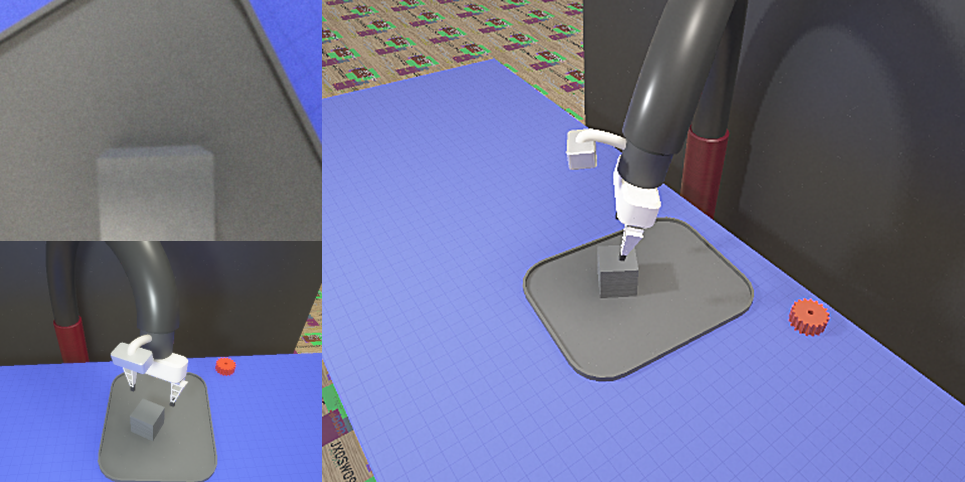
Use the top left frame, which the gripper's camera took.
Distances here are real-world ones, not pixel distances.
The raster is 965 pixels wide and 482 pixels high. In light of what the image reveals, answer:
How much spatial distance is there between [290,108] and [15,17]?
179 mm

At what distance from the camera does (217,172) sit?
230mm

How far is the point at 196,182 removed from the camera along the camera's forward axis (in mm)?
174

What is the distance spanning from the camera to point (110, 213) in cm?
17.3

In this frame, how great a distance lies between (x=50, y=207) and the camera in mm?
227

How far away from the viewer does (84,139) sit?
0.746ft

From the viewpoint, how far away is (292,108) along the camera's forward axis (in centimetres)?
22.8

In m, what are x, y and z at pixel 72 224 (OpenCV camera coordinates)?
(-0.058, 0.068, 0.228)

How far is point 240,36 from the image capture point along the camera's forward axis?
230mm

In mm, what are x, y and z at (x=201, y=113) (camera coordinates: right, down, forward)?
(24, -4, 229)

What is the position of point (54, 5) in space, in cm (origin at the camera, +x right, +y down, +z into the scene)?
(-6.3, -6.8, 21.9)

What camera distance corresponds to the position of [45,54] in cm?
22.6

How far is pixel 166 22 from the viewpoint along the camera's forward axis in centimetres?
22.8
